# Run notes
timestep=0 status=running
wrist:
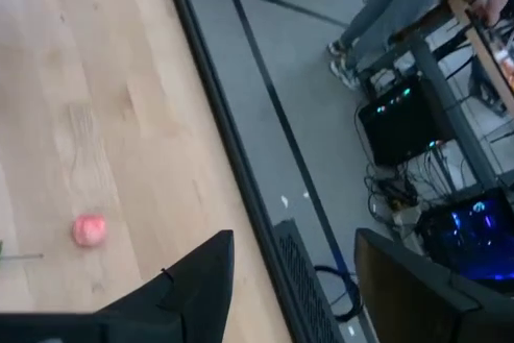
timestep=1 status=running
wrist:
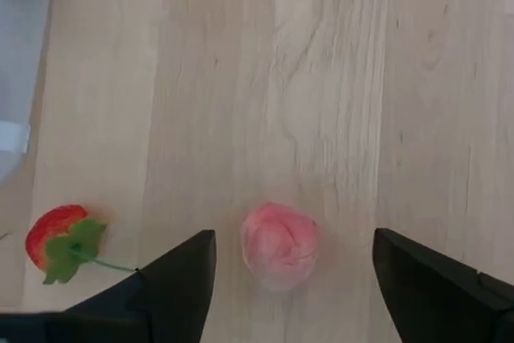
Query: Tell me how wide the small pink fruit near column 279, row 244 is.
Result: It's about 27 mm across.
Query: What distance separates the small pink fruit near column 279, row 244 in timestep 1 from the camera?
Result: 113 mm or so.
